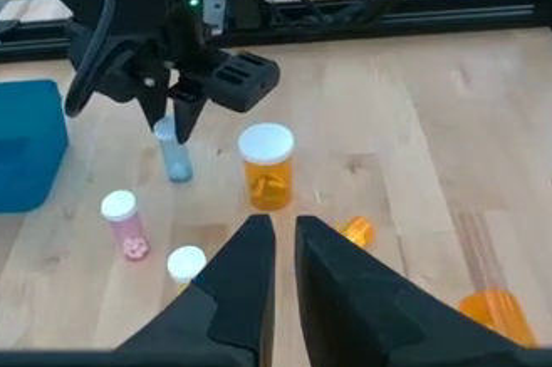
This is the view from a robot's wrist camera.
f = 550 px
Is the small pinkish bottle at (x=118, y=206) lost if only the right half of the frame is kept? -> yes
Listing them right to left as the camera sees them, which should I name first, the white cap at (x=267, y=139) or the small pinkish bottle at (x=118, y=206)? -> the white cap
